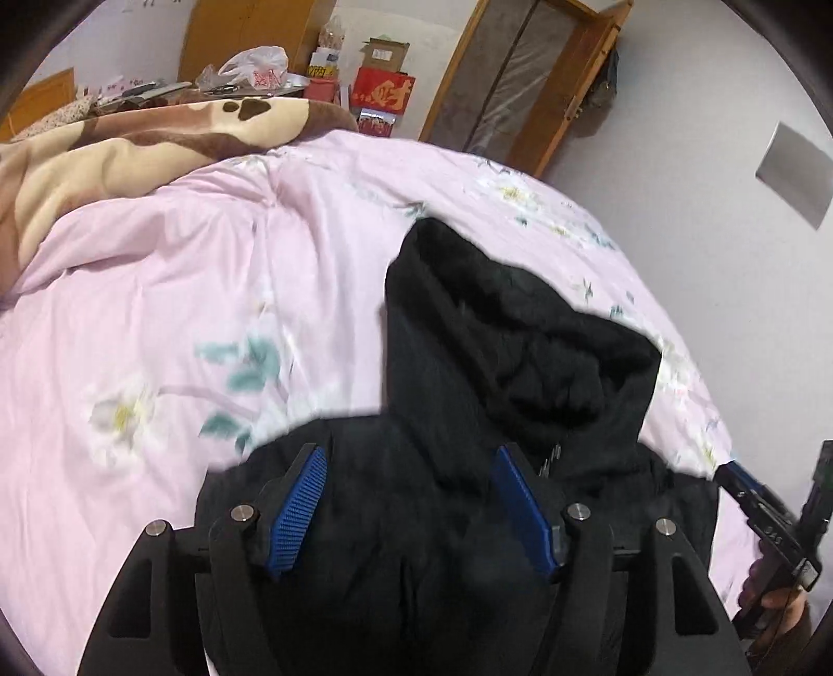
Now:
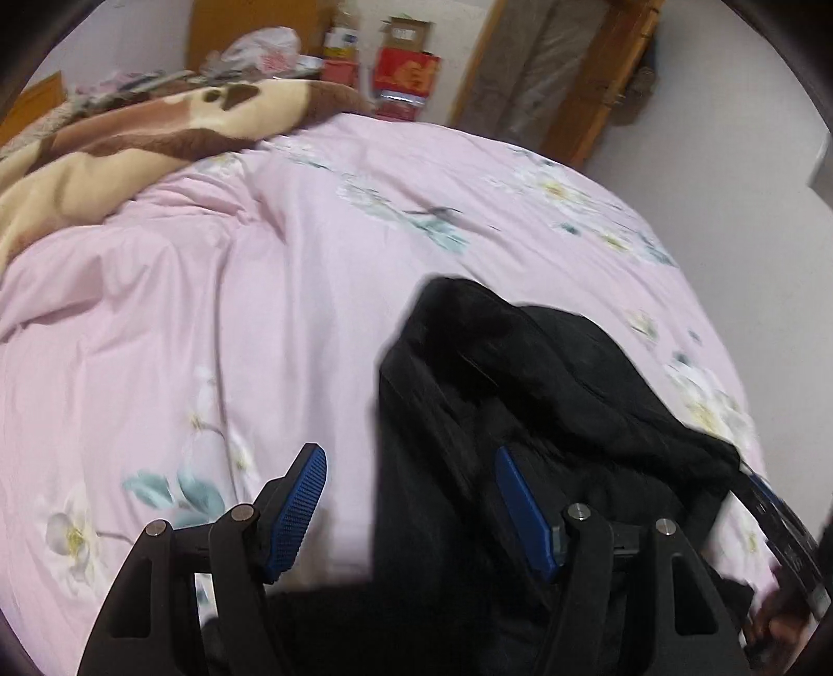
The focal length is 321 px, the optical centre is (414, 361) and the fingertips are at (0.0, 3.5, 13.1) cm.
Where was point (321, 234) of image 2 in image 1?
[338, 211]
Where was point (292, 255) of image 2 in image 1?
[318, 223]
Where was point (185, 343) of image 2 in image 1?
[240, 276]
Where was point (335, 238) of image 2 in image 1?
[348, 215]
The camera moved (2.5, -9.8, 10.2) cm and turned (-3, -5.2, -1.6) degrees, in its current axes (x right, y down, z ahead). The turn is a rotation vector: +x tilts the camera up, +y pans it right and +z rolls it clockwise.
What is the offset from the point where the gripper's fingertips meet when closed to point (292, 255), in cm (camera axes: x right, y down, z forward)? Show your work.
Same point in image 1: (318, 223)
Lens distortion: large, but it has little effect on this depth
With the camera's turn undone = (318, 223) rotated by (3, 5.2, 1.6) degrees = (351, 204)
Disparity in x = 351 − 292 = 59 px
Pixels from centre = 351 − 414 = -63 px
Depth = (focal length × move right − pixels from centre × move ahead) / disparity = (321 × 2.5 − (-63) × 10.2) / 59 = (802.5 − (-642.6)) / 59 = 1445.1 / 59 = 24.5 cm
Right of the camera ≈ -10.1 cm
Down from the camera ≈ -8.9 cm
Offset = (right, down, depth) − fingertips = (-10.1, -8.9, 24.5) − (0.0, 3.5, 13.1) = (-10.1, -12.4, 11.4) cm
Between the fingers? no
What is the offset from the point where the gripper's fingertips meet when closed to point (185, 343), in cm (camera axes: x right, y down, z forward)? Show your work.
Same point in image 1: (240, 276)
Lens distortion: too large to triangulate
Depth by eye ≈ 19.8 cm
Right of the camera ≈ -17.3 cm
Down from the camera ≈ -1.4 cm
Offset = (right, down, depth) − fingertips = (-17.3, -1.4, 19.8) − (0.0, 3.5, 13.1) = (-17.3, -4.9, 6.7) cm
Between the fingers? no
